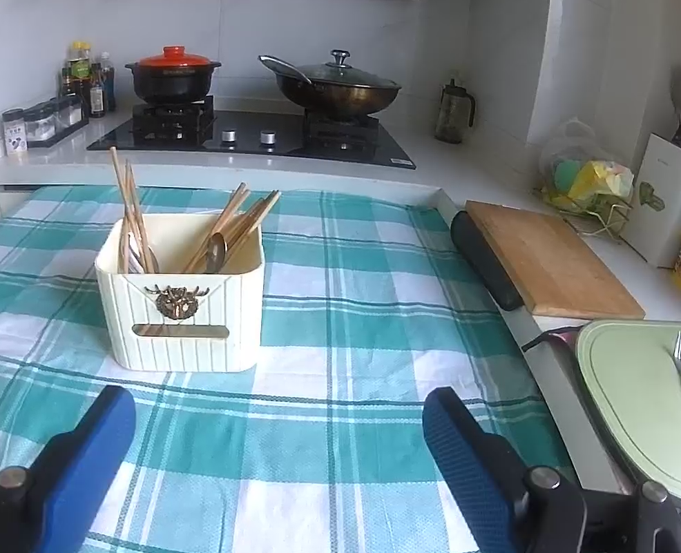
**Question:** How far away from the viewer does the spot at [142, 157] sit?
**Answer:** Approximately 793 millimeters.

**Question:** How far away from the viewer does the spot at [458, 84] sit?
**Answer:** Approximately 1209 millimeters.

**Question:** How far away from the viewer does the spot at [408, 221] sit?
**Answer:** Approximately 807 millimeters.

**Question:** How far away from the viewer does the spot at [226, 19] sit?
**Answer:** Approximately 1089 millimeters.

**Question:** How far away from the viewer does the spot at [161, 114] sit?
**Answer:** Approximately 938 millimeters.

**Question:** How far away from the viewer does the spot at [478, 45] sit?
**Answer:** Approximately 1089 millimeters.

